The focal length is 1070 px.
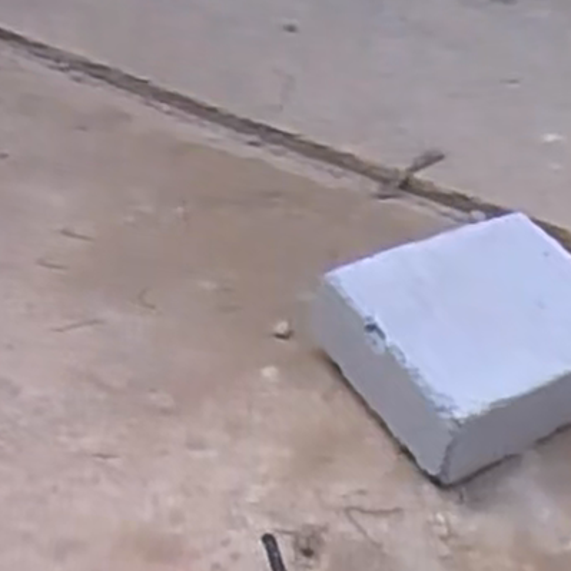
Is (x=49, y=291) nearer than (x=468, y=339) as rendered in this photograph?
No

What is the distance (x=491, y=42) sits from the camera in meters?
1.272

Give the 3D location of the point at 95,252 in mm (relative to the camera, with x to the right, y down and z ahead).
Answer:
(-173, -31, 994)

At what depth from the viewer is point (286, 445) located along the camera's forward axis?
2.655 ft

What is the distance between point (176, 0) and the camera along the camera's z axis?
139.9 cm

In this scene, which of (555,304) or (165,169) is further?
(165,169)

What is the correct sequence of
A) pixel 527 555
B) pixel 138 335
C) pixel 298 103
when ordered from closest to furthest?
pixel 527 555
pixel 138 335
pixel 298 103

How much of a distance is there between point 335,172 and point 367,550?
0.463 m

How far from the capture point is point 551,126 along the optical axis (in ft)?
3.755

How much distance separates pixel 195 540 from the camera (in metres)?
0.753

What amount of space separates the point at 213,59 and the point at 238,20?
0.113 meters

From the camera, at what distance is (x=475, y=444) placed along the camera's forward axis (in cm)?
75.9

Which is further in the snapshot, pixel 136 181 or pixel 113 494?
pixel 136 181

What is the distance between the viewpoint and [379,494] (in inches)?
30.65

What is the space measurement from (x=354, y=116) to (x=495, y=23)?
283mm

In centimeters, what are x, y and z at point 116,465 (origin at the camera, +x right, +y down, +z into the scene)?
(-12.2, 13.0, 80.7)

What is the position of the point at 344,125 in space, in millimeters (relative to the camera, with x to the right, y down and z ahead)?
(64, -174, 1154)

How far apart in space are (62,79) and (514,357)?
677 mm

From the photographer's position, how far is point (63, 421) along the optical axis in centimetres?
83.9

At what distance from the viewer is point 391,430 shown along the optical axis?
2.651ft

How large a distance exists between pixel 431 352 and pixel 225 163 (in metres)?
0.403

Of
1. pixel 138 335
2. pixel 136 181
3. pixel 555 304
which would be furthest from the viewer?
pixel 136 181

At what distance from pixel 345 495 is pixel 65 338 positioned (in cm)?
27.8
